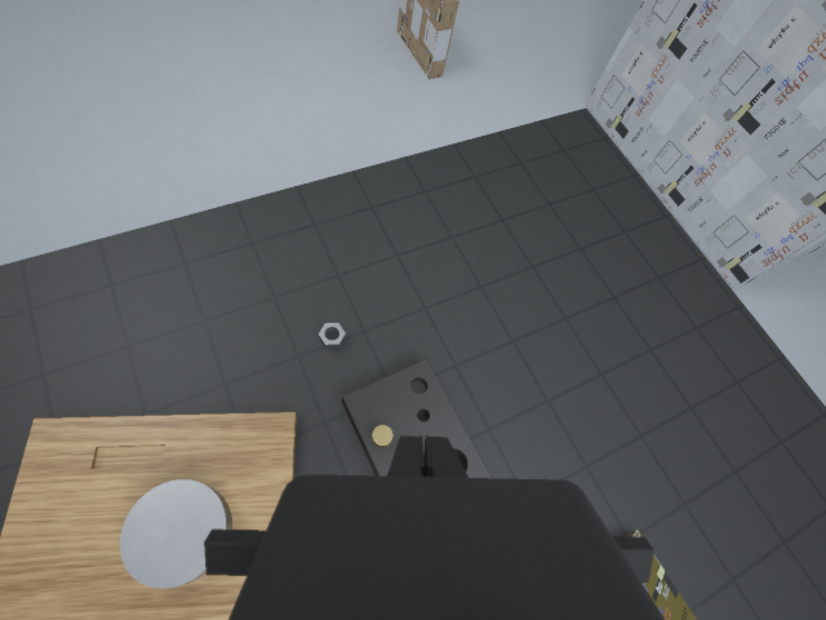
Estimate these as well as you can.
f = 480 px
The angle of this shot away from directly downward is 27°.
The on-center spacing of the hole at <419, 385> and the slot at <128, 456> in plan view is 17.8 cm.
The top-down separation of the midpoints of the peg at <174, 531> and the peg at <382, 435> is 12.1 cm.
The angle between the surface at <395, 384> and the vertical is 90°.
